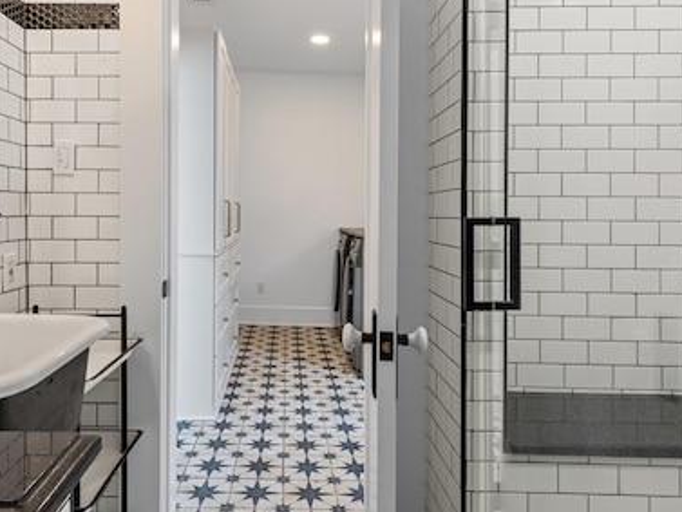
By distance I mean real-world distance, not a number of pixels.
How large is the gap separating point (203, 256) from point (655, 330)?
2406 mm

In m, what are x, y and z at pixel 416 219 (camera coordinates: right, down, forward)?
(0.25, -0.13, 1.93)

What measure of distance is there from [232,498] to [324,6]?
2.91 metres

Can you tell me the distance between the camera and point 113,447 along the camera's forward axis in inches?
73.2

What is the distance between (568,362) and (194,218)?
238cm

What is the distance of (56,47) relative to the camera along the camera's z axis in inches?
71.1

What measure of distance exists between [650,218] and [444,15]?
82 cm

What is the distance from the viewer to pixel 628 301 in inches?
67.1

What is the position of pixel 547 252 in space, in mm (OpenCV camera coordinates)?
(553, -16, 1623)

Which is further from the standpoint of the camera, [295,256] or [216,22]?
[295,256]

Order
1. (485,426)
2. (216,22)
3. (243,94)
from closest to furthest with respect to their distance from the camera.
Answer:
(485,426)
(216,22)
(243,94)

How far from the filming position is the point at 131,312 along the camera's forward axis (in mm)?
1886

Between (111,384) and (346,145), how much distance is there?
165 inches

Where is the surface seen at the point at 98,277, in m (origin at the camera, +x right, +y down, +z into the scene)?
(-0.84, 0.07, 1.90)

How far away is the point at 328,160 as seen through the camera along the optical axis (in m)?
5.72

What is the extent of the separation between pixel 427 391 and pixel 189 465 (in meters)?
1.43

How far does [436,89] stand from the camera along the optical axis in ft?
5.85

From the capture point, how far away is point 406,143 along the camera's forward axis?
1.89 m

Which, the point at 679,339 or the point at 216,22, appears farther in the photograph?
the point at 216,22

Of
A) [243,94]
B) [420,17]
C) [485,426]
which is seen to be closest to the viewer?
[485,426]

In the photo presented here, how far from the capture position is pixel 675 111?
65.3 inches

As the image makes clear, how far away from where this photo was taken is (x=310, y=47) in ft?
15.3

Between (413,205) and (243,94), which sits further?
(243,94)
